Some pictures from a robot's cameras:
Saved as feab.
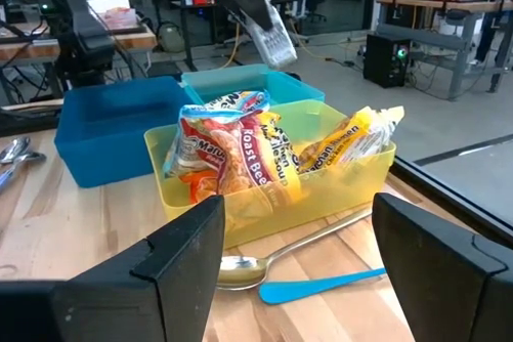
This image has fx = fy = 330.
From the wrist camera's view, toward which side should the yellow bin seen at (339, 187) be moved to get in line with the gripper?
left
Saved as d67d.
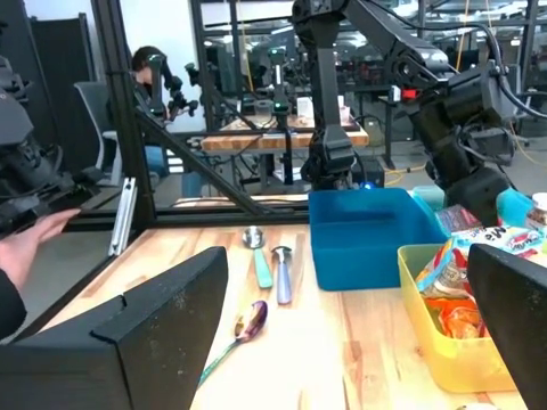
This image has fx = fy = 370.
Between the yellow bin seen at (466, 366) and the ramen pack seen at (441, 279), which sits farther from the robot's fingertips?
ramen pack
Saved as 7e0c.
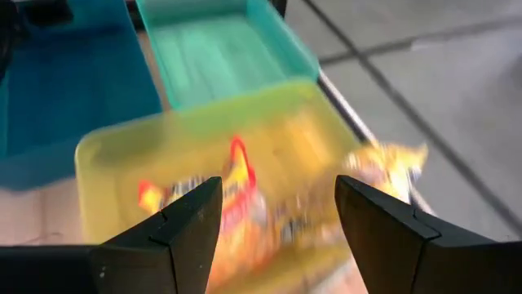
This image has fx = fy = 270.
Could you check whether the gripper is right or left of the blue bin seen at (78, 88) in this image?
right
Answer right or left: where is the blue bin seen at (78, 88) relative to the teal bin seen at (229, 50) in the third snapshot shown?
left
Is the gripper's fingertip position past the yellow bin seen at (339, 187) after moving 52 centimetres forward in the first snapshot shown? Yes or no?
Yes
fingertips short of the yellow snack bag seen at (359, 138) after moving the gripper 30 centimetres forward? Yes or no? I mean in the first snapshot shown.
No
